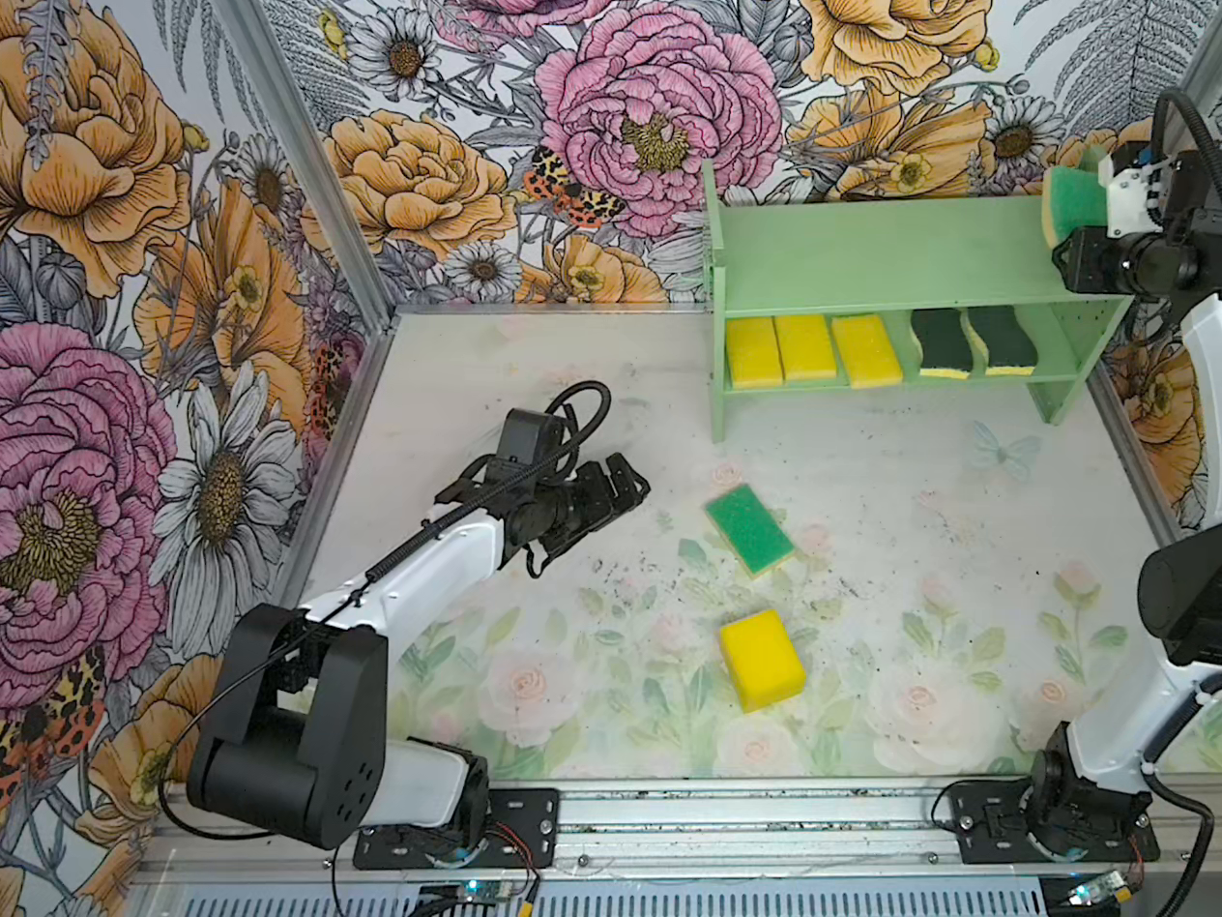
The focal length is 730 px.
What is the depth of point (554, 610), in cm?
90.2
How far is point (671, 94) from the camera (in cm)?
100.0
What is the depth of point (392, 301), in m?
1.275
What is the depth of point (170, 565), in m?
0.781
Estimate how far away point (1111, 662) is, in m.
0.869
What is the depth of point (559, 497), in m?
0.764
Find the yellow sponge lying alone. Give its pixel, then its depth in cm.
(766, 667), 83.3 cm
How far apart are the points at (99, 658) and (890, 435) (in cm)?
94.8
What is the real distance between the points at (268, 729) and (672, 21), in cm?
85.1
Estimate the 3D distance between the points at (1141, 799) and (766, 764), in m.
0.353
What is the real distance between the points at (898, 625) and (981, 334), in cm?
40.9
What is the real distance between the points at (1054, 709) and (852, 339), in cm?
50.4
